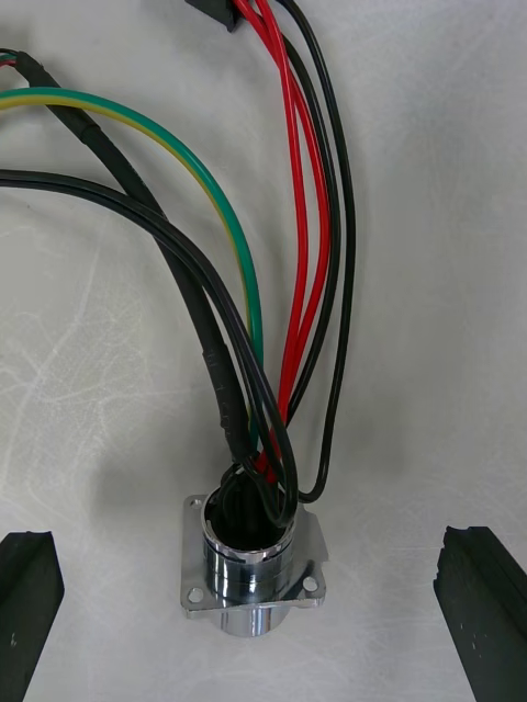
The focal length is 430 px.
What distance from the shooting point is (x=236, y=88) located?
101mm

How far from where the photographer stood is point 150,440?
11.1 centimetres

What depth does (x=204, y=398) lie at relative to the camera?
0.110 metres

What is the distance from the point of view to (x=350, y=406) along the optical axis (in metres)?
0.110

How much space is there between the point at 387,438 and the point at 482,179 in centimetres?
6.8

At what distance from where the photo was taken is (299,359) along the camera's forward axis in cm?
10.2

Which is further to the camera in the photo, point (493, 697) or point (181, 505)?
point (181, 505)

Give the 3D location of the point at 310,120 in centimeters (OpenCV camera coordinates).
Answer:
(1.2, -5.4, 10.1)

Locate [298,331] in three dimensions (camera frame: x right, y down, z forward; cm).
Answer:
(0.9, -0.4, 10.3)

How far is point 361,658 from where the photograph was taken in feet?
0.389

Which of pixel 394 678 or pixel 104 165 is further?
pixel 394 678

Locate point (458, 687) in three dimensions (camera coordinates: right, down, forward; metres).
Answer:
(0.056, 0.095, 0.120)

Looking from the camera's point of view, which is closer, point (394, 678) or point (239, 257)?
point (239, 257)

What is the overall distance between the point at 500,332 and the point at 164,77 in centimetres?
10.3

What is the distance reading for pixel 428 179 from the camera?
0.103m

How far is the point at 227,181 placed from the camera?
104 millimetres

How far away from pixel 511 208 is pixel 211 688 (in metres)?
0.151

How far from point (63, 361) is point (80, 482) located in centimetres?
3.2

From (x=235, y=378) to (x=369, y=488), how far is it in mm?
52

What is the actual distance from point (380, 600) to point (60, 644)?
0.089m

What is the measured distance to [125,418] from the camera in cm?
11.0
